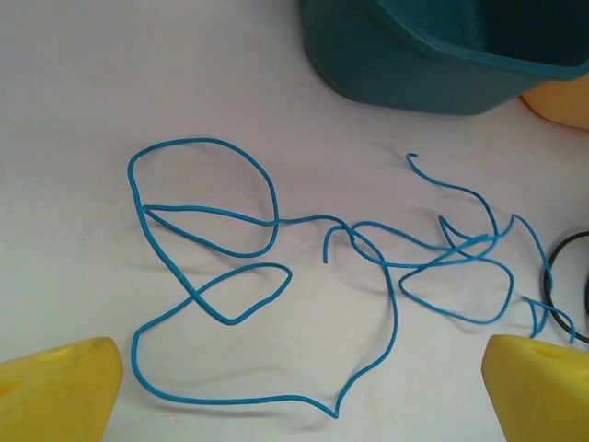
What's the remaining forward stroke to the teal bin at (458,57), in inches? I'd say 3.5 inches.
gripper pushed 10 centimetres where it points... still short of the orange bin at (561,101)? yes
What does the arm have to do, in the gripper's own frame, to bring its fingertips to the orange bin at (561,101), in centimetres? Shift 17.2 centimetres to the right, 4.0 centimetres up and 17.7 centimetres forward.
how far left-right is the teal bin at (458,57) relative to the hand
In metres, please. Just about 0.064 metres to the right.
